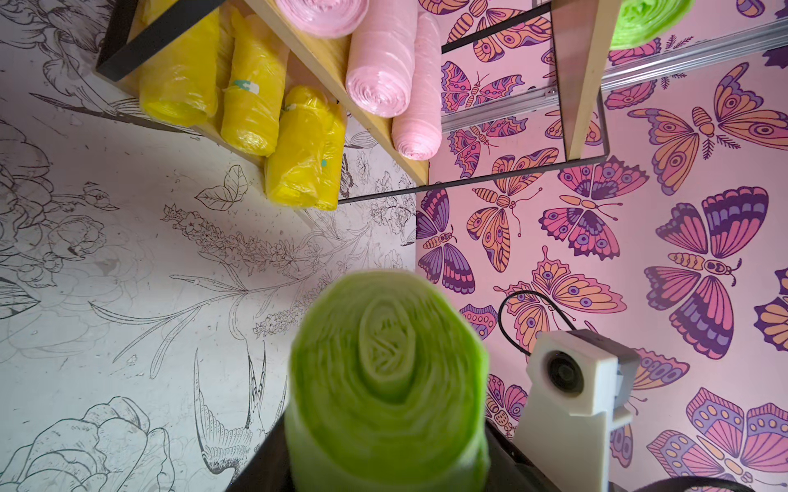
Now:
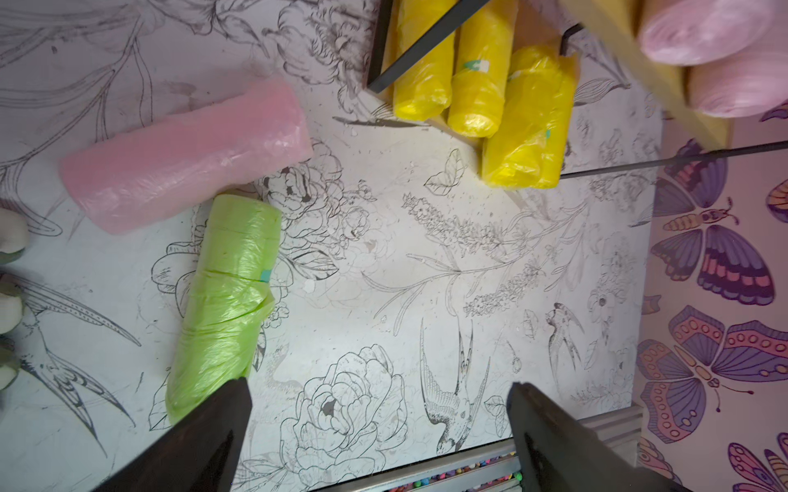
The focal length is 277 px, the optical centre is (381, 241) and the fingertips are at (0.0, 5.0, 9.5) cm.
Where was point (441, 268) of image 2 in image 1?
[222, 288]
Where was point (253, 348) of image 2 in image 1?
out of view
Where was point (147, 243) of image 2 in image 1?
out of view
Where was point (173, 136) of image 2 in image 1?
out of view
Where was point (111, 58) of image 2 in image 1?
out of view
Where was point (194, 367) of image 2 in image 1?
out of view
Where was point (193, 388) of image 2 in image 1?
out of view
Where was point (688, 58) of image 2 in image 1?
[378, 111]
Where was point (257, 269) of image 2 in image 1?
out of view
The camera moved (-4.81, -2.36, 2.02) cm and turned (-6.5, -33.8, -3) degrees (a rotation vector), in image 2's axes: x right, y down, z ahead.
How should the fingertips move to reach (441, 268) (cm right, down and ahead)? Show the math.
In image 1: (222, 288)
Lens distortion: small
Corrected for the turn = (222, 288) rotated by (6.5, 33.8, 3) degrees = (400, 248)
Disparity in x = 400 − 441 = -41 px
Pixels from centre = 400 − 381 = 19 px
Depth = (focal length × move right − pixels from centre × move ahead) ÷ disparity = (277 × (-4.81) − 19 × 2.02) ÷ (-41) = (-1332.37 − 38.38) ÷ (-41) = -1370.75 ÷ (-41) = 33.4 cm
Right of the camera ≈ 7.2 cm
Down from the camera ≈ 3.1 cm
From the fingertips = (right, down, depth) − fingertips = (7.2, 3.1, 33.4) − (0.0, 5.0, 9.5) = (7.2, -1.9, 23.9) cm
Is that point where the fingertips would close? no
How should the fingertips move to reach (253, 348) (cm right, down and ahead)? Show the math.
In image 1: out of view, so can't triangulate
Estimated depth ≈ 19.9 cm
Right of the camera ≈ -9.2 cm
Down from the camera ≈ 7.2 cm
From the fingertips = (right, down, depth) − fingertips = (-9.2, 7.2, 19.9) − (0.0, 5.0, 9.5) = (-9.2, 2.2, 10.4) cm
Is that point where the fingertips would close? no
